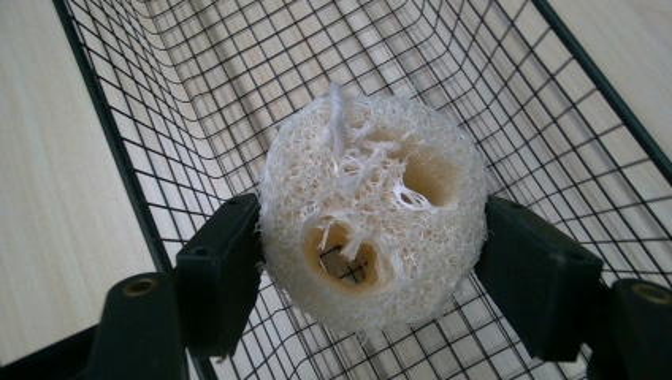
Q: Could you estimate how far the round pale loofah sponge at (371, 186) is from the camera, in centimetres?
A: 7.2 centimetres, roughly.
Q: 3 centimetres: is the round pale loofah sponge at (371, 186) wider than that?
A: yes
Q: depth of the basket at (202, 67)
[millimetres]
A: Estimated at 208 millimetres.
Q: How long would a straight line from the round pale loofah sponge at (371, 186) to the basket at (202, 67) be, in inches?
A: approx 7.0 inches
